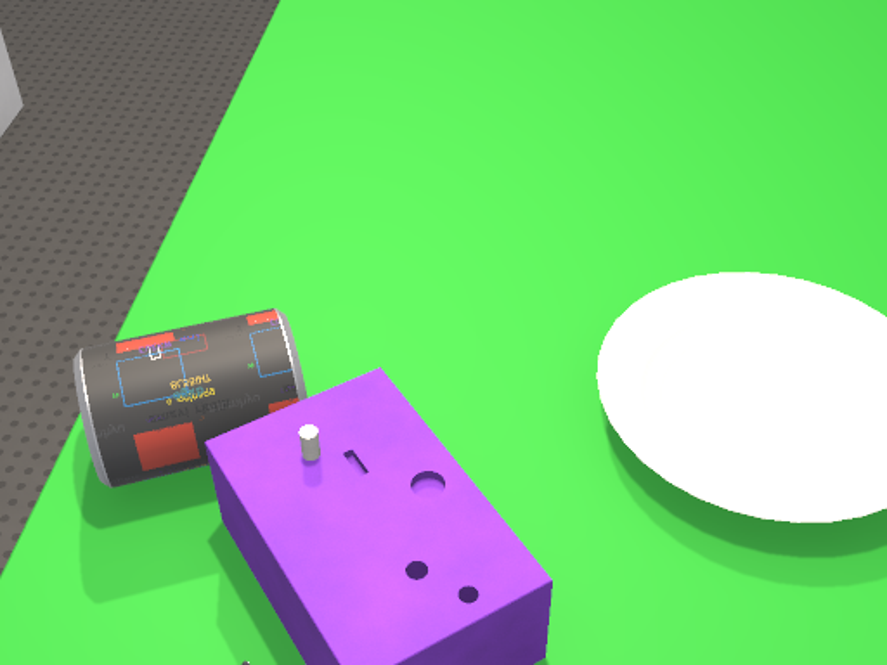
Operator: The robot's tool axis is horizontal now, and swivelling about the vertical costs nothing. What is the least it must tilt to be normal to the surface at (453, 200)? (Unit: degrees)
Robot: 90°
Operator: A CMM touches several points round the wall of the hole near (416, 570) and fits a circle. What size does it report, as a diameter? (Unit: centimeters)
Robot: 1.0 cm
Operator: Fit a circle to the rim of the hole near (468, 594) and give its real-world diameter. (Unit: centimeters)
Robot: 0.9 cm
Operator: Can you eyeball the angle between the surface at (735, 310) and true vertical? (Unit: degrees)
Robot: 63°
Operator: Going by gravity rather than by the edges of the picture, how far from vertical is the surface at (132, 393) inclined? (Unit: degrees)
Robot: 57°
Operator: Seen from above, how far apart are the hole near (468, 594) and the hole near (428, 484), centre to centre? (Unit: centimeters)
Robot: 6.2 cm
